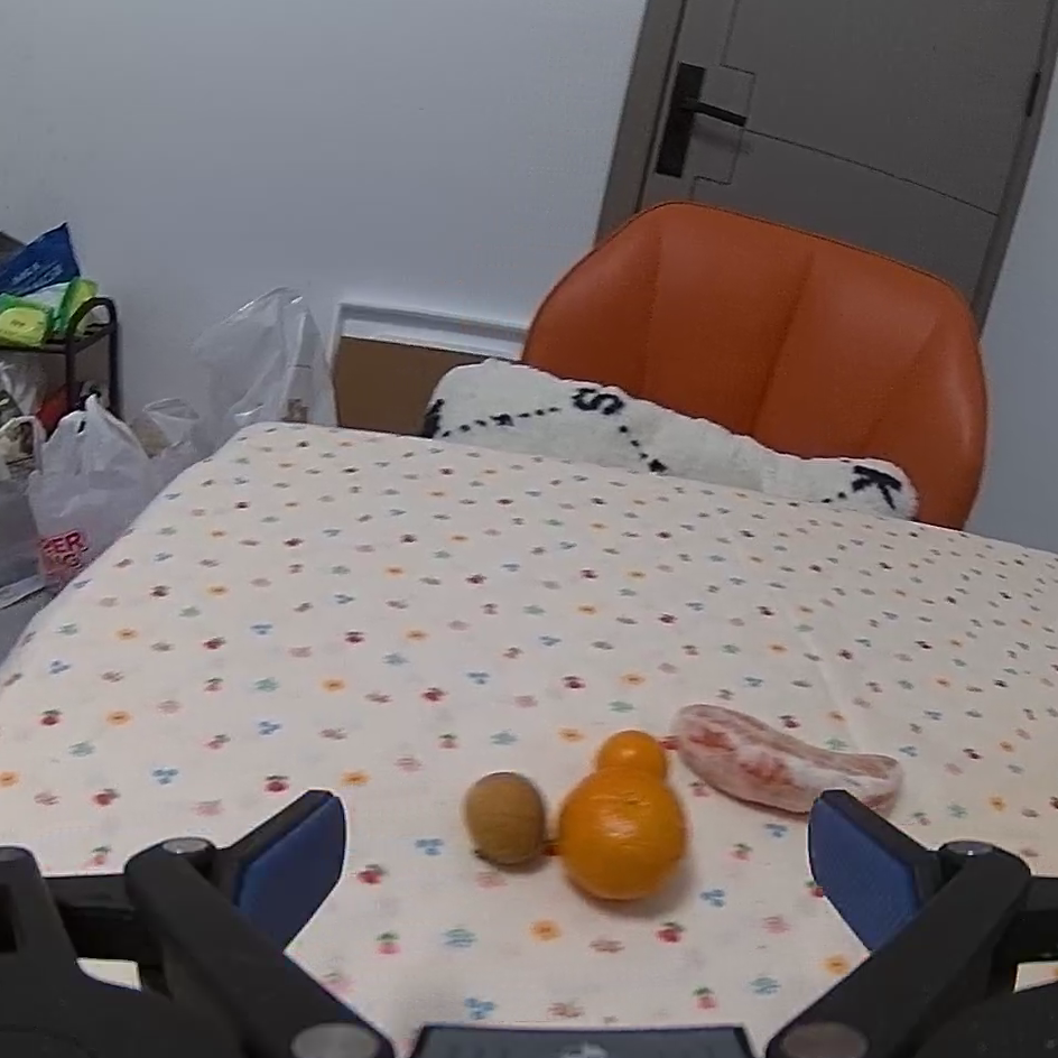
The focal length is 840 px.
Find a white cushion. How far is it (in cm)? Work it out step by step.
Position in the image: (667, 437)
Endpoints: (433, 393), (907, 476)
Apparent size = √((907 − 433)² + (476 − 393)²) = 481 px
True size ≈ 46.9 cm
Depth = focal length × true size / apparent size = 840 × 46.9 / 481 = 81.9 cm
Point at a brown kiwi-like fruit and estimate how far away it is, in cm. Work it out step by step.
Position in the image: (503, 819)
Endpoints: (492, 773), (521, 869)
Apparent size = √((521 − 492)² + (869 − 773)²) = 100 px
True size ≈ 3.0 cm
Depth = focal length × true size / apparent size = 840 × 3.0 / 100 = 25.2 cm
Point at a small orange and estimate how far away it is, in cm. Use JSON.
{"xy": [630, 755], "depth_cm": 27.0}
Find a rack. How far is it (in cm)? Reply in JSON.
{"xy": [15, 345], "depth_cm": 136.1}
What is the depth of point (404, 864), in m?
0.237
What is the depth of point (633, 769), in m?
0.248
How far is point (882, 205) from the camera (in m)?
1.543
